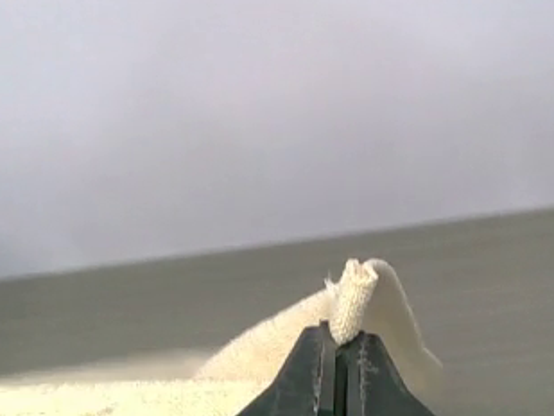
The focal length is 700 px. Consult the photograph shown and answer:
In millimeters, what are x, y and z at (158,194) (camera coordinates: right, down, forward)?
(-139, -15, 863)

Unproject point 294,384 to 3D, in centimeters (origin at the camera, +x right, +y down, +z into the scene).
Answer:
(0.3, 2.7, 10.6)

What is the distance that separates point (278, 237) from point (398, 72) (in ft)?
0.931

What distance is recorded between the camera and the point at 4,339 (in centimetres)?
93.0

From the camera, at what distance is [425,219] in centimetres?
83.1

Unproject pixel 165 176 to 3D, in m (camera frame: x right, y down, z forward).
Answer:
(-0.127, -0.035, 0.839)

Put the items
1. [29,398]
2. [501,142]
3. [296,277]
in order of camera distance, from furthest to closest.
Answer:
[296,277]
[501,142]
[29,398]

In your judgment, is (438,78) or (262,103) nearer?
(438,78)

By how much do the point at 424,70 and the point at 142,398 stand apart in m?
0.575

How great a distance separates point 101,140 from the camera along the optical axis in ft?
2.664

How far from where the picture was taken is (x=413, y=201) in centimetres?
81.1

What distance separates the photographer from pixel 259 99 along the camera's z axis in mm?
740

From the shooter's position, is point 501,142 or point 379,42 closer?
point 379,42

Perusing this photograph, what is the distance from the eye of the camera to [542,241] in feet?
2.465

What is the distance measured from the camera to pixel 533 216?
2.557 ft

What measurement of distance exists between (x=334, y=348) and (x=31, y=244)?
0.905 meters

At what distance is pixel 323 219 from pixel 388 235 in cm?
8.1

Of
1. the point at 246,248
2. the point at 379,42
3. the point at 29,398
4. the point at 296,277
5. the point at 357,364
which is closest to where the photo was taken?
the point at 357,364

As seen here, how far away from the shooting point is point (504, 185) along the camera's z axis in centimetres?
77.3

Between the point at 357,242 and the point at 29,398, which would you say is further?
the point at 357,242

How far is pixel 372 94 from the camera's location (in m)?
0.713

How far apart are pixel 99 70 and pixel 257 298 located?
0.302m

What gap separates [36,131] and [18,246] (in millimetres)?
221
